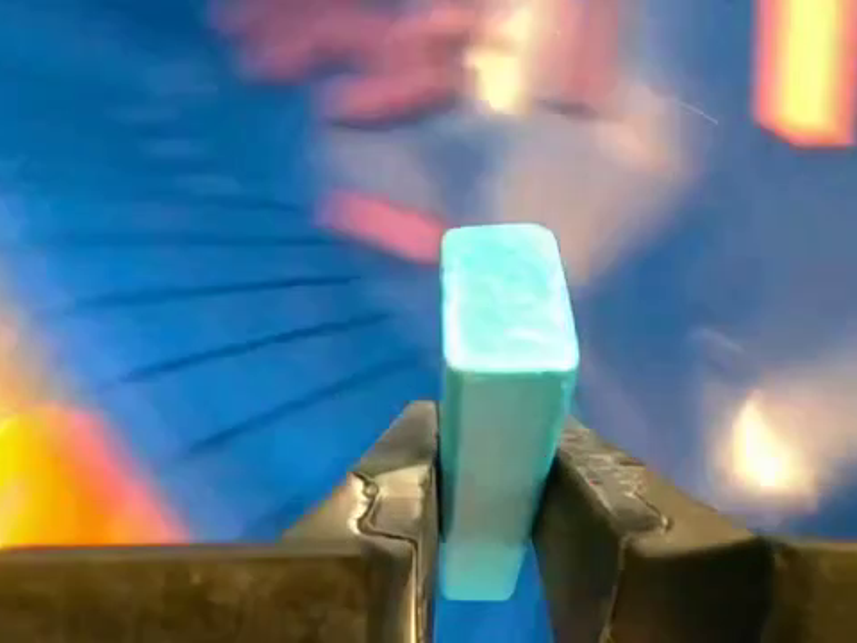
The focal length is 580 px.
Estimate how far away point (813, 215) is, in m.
0.27
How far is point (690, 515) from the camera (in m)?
0.06
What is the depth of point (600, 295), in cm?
30.5
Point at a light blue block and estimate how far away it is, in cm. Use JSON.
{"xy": [506, 340], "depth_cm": 7.1}
